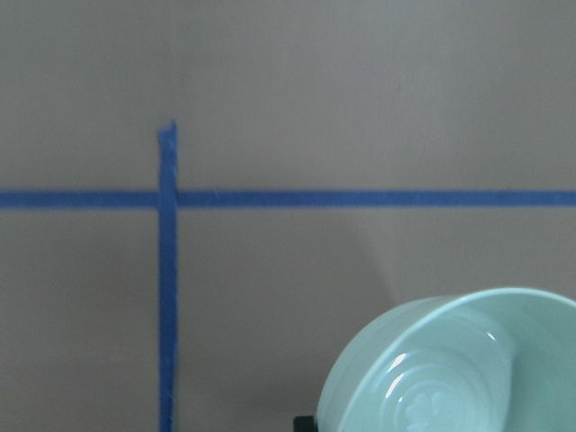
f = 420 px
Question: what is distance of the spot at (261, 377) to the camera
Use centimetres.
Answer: 22.1 cm

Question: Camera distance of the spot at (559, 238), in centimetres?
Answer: 25.0 cm

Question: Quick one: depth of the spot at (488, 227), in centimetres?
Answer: 24.6 cm

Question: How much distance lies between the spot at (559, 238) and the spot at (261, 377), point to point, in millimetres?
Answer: 193 mm

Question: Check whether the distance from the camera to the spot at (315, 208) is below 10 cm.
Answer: no

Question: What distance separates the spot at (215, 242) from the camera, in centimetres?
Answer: 22.5 cm

